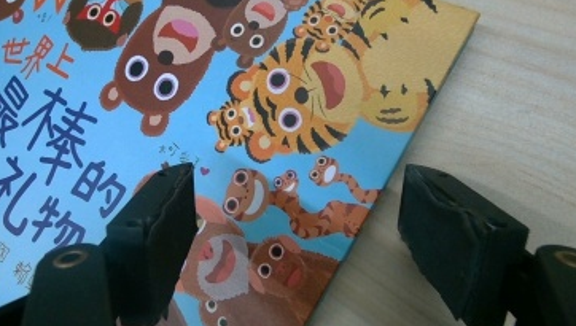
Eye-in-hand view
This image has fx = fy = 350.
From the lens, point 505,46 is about twelve centimetres away.
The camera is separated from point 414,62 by eleven centimetres.
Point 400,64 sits eleven centimetres from the camera.
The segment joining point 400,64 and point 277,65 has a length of four centimetres.
